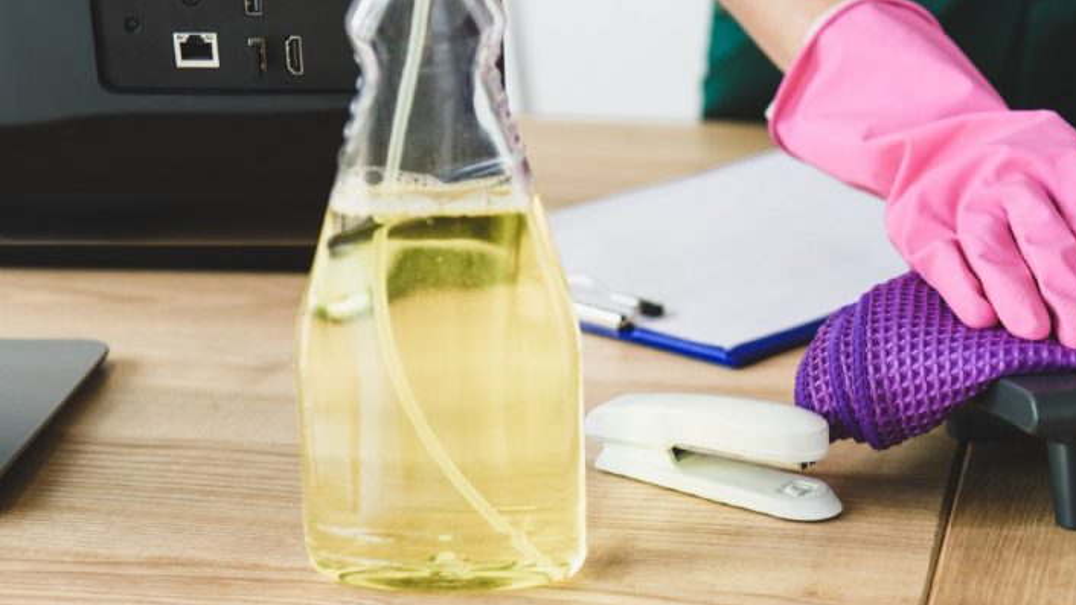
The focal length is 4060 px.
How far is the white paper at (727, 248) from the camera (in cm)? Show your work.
Opposite edges: (580, 302), (883, 218)
Actual size ≈ 14.7 cm
Size in pixels = sqrt((883 - 580)^2 + (302 - 218)^2) = 314 px
Depth = focal length * actual size / size in pixels = 4060 * 14.7 / 314 = 190.1 cm
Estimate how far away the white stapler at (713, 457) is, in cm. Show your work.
Opposite edges: (584, 433), (839, 497)
Actual size ≈ 10.5 cm
Size in pixels = sqrt((839 - 584)^2 + (497 - 433)^2) = 263 px
Depth = focal length * actual size / size in pixels = 4060 * 10.5 / 263 = 162.1 cm
